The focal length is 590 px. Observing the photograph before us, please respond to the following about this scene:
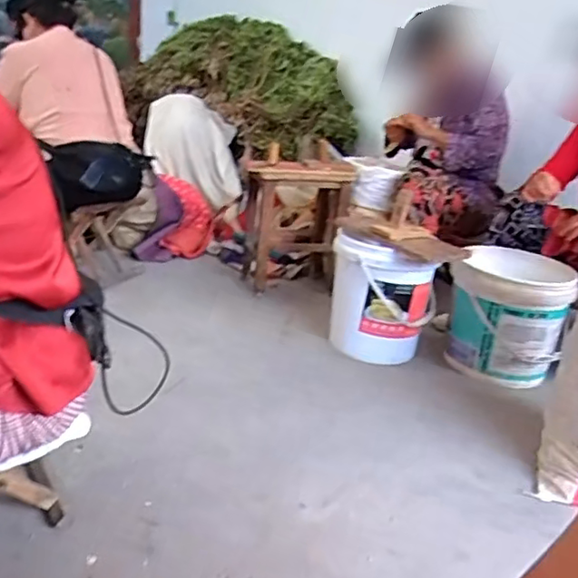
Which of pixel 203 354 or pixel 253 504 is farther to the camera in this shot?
pixel 203 354

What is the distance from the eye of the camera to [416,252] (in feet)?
4.924

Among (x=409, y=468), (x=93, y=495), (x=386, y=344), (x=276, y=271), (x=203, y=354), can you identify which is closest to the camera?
(x=93, y=495)

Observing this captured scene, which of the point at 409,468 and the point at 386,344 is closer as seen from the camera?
the point at 409,468

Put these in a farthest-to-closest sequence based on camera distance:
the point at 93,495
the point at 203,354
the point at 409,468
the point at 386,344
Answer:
the point at 386,344 > the point at 203,354 > the point at 409,468 > the point at 93,495

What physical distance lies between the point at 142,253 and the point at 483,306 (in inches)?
49.54

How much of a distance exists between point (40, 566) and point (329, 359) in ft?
3.001

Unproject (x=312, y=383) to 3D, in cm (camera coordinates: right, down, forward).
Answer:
(5.7, 23.6, 150.5)

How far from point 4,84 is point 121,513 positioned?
4.673ft

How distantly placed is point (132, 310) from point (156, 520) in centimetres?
70.0

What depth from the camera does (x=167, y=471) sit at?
112.7cm

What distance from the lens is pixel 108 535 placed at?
3.192ft

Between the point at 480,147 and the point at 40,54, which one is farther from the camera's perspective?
the point at 480,147

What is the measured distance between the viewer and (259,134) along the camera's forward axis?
2755 millimetres

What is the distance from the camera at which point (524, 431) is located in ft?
4.641

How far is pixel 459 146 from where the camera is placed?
1959 millimetres

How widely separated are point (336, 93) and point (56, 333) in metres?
2.294

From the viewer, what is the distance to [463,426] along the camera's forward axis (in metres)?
1.413

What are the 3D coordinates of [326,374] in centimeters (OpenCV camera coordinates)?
(9.5, 22.0, 155.9)

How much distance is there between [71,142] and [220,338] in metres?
0.752

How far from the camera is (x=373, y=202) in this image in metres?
2.027

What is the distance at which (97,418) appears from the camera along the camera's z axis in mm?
1220

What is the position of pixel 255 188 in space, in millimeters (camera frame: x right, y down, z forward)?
(-134, -400, 2303)
